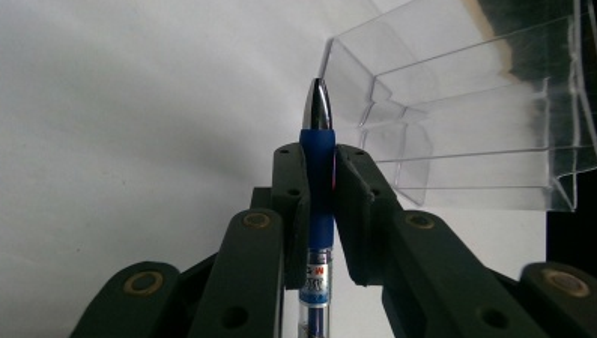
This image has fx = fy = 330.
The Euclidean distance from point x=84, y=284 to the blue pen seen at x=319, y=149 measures 7.9 centimeters.
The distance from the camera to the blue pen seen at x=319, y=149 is 10.1 centimeters.
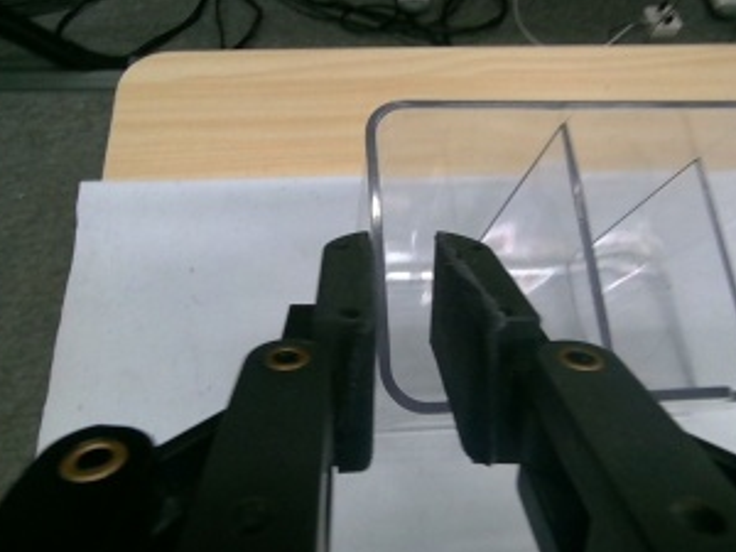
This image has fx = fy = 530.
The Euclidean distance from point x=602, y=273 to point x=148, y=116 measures 22.3 centimeters.
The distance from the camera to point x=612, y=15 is 116.9 centimeters.
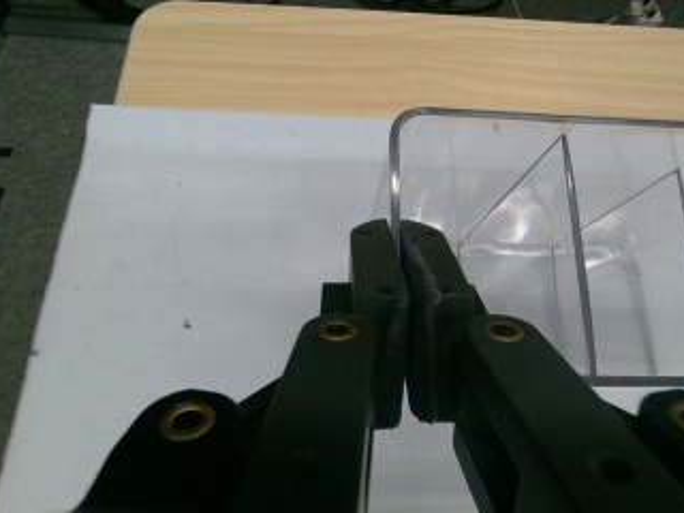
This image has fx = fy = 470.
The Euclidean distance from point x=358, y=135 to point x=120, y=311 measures 13.4 centimeters.
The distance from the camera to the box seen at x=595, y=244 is 20.6 centimeters.
